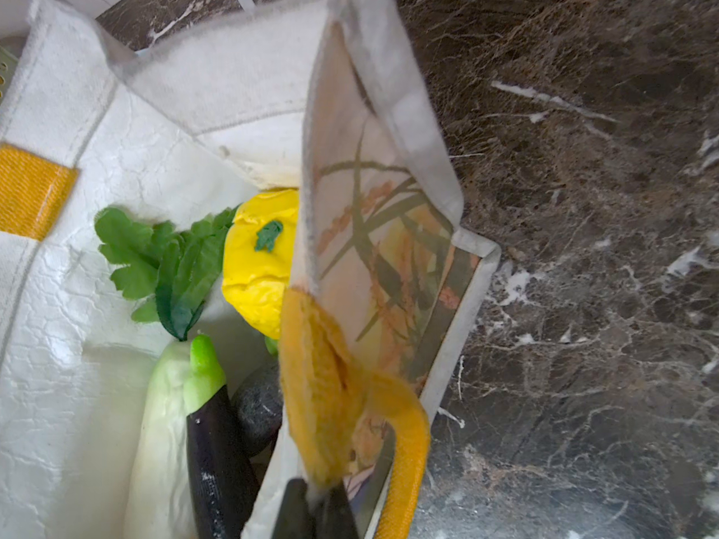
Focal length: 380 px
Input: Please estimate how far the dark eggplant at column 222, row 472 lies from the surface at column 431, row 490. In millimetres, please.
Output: It comes to 148 millimeters.
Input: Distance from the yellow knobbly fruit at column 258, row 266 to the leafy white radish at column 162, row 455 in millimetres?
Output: That's roughly 138 millimeters.
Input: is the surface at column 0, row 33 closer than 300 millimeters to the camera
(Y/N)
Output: N
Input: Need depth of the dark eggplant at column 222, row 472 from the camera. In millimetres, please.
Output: Looks like 190 millimeters.
